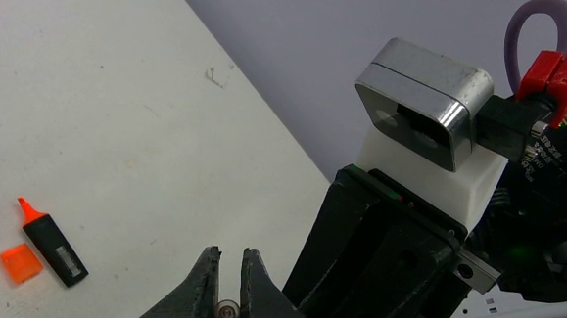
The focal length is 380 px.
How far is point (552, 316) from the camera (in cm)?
40.8
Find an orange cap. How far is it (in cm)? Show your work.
Position in the image: (22, 264)
Edge pixels: (12, 247), (29, 278)
Size in pixels = √((29 - 12)² + (278 - 247)²) = 35 px
True size ≈ 3.2 cm
Depth = focal length × true size / size in pixels = 380 × 3.2 / 35 = 34.7 cm
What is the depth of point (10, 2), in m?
0.485
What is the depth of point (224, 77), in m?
0.709
